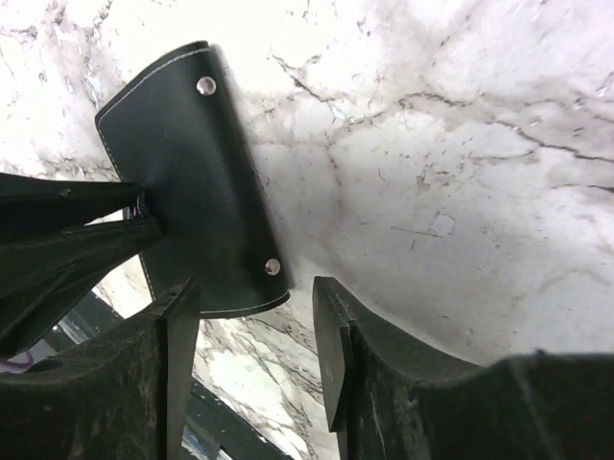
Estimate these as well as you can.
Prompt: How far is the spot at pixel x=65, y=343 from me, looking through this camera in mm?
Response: I'd estimate 362 mm.

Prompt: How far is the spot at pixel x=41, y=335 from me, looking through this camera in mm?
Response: I'd estimate 164 mm.

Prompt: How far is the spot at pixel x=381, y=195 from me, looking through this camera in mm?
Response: I'd estimate 140 mm.

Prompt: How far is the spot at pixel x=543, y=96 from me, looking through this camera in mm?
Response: I'd estimate 106 mm.

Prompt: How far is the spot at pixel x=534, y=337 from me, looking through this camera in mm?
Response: I'd estimate 128 mm.

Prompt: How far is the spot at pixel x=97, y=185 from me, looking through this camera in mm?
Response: I'd estimate 160 mm.

